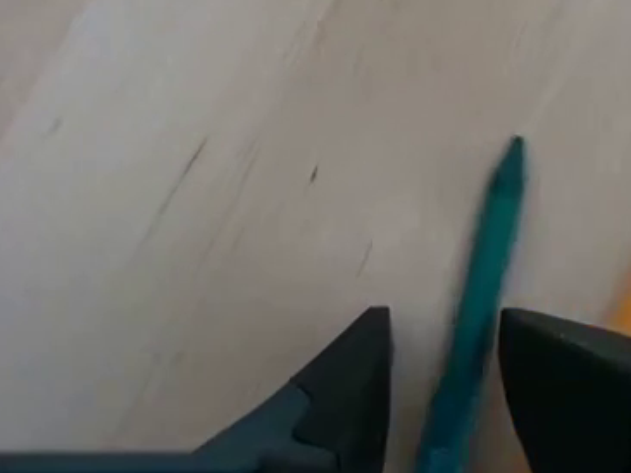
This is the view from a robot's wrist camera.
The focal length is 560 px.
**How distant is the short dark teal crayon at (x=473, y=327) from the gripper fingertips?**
5 mm from the fingertips.

